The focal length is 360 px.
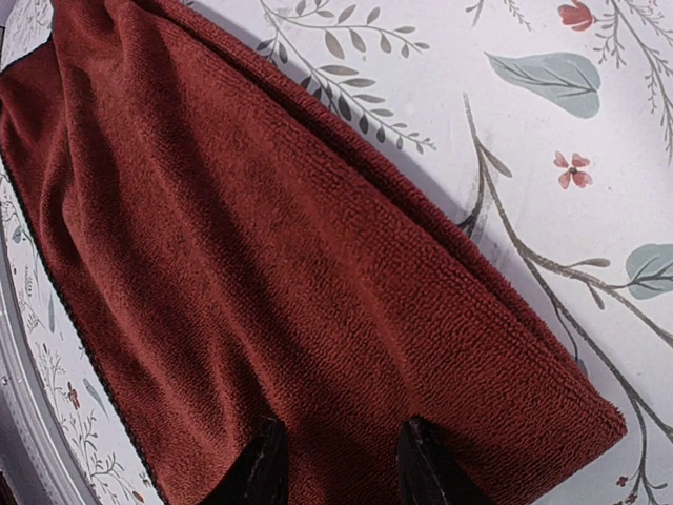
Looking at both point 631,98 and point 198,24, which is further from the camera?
point 198,24

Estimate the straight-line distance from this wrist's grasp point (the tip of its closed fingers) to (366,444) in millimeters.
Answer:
8

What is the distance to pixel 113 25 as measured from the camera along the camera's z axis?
0.14m

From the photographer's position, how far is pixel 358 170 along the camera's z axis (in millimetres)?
93

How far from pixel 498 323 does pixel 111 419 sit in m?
0.20

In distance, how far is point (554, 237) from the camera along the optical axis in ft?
0.27

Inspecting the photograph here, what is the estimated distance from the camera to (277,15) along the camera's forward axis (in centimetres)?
11.2

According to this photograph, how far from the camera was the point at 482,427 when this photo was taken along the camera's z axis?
79 millimetres

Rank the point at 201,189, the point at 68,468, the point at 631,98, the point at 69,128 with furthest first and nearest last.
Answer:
1. the point at 68,468
2. the point at 69,128
3. the point at 201,189
4. the point at 631,98

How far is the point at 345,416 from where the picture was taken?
96mm

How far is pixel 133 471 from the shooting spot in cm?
15.8

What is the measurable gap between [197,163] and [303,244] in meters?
0.05

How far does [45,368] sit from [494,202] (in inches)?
12.05

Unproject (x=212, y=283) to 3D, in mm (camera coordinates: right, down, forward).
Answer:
(-39, 10, 108)

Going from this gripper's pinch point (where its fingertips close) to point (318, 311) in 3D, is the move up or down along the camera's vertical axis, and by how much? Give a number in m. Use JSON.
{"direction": "up", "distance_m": 0.035}

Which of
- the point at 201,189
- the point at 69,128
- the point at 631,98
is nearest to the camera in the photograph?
the point at 631,98

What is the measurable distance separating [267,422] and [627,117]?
129mm

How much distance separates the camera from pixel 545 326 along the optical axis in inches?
3.09

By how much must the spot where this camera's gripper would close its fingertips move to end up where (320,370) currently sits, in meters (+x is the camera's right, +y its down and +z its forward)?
(-0.007, -0.018, 0.005)

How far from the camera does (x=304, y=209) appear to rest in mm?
97

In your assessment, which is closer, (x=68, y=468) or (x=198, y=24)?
(x=198, y=24)

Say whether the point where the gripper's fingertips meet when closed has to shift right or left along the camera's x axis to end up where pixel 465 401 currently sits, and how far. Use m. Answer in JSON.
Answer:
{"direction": "right", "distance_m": 0.031}

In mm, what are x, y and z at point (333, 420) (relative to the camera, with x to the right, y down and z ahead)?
(-1, 49, 96)

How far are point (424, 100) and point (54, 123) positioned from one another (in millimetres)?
215

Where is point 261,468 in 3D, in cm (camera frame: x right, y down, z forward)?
(-1.7, 4.9, 6.9)

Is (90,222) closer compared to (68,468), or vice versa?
(90,222)

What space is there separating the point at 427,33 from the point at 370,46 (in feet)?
0.06
